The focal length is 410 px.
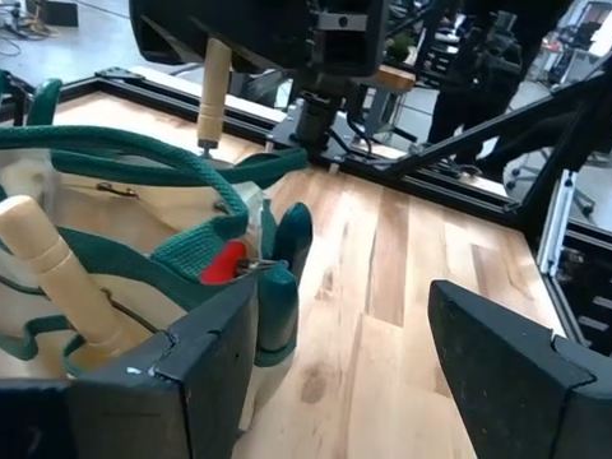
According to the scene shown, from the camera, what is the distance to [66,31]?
403.5 centimetres

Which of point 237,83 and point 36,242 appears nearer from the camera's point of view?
point 36,242

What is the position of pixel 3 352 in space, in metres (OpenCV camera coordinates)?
(-0.122, 0.050, 0.164)

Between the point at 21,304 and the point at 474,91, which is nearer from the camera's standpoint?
the point at 21,304

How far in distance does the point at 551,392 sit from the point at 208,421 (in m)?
0.05

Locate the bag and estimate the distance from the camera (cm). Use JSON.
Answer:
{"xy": [88, 256], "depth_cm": 15.6}

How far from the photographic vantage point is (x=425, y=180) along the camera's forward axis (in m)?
0.68

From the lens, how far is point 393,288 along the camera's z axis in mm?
445

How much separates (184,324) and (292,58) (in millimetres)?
223

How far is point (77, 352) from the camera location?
0.16 m

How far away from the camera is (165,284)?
15.7 cm

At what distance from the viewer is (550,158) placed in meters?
0.60

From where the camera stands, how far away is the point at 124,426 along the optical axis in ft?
0.14

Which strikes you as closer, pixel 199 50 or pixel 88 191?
pixel 88 191

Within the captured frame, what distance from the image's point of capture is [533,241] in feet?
2.07

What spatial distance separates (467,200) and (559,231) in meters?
0.14

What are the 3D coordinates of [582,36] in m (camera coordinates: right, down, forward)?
(2.411, -1.686, 3.576)

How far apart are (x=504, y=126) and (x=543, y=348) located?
594 mm
